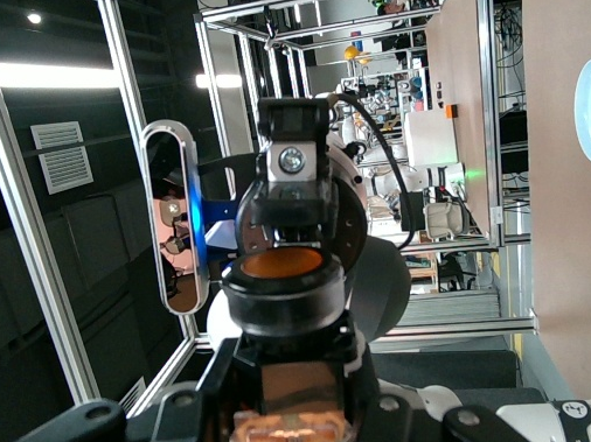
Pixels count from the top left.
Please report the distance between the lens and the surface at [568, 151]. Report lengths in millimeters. 935
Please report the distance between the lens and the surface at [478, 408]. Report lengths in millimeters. 108
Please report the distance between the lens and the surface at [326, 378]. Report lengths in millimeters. 135
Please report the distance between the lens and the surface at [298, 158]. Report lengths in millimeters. 208
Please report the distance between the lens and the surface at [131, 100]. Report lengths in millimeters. 1416
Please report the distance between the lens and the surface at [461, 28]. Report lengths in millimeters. 2200
